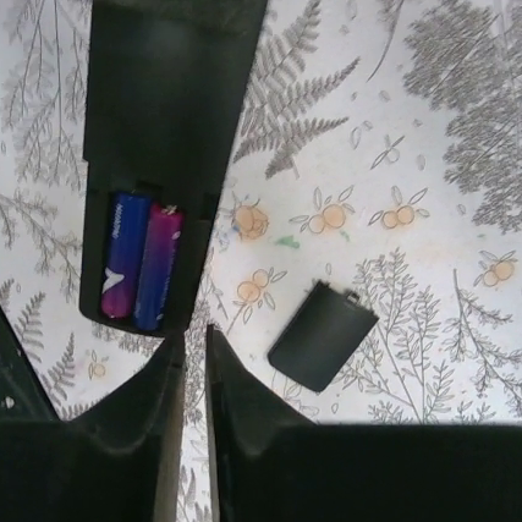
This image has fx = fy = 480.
**Is the black remote at [164, 91] within a radius of 5 in around the gripper fingertips? (Y/N)**
Y

**Is the battery cover at [322, 335] within a radius of 3 in around the gripper fingertips? (Y/N)**
N

